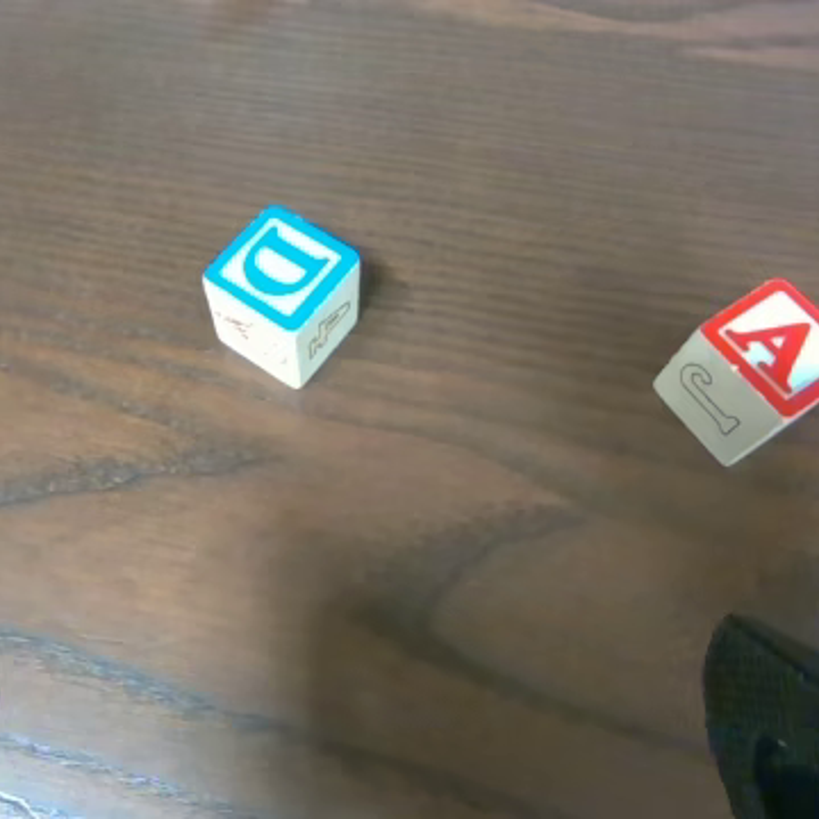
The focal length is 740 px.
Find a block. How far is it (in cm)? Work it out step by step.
Pixel: (767, 356)
Opposite edges: (717, 314), (795, 420)
Span in the image = sqrt((795 - 717)^2 + (420 - 314)^2) = 132 px
Actual span: about 3.0 cm
Distance = focal length * actual span / span in the image = 740 * 3.0 / 132 = 16.8 cm
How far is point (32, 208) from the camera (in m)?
0.228
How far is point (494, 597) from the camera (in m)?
0.175
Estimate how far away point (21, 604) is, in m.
0.176
